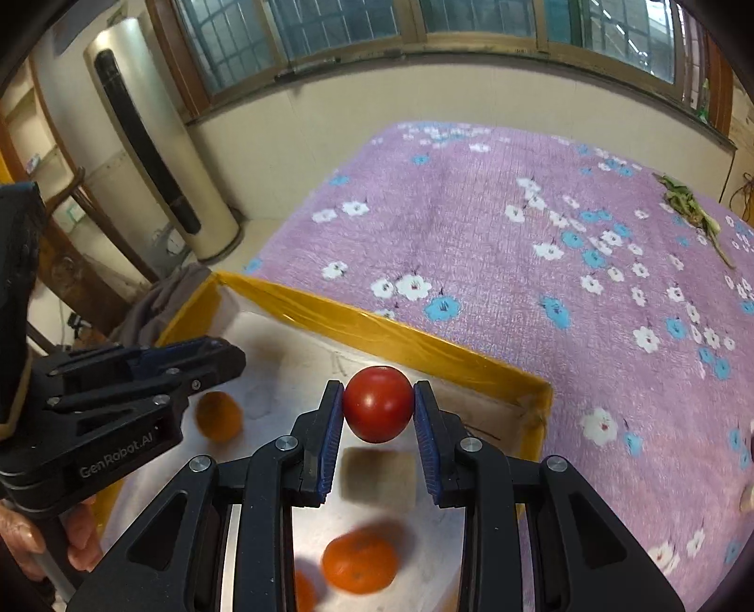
Teleop here, how wide is the red tomato seen at column 378, row 398 so I can set the jaws?
0.030 metres
Report the point-to-point distance between the purple flowered cloth seen at column 543, row 253 and the red tomato seen at column 378, row 398.
0.189 metres
Tell me the distance from the viewpoint to the purple flowered cloth seen at column 543, row 253.
0.206 metres
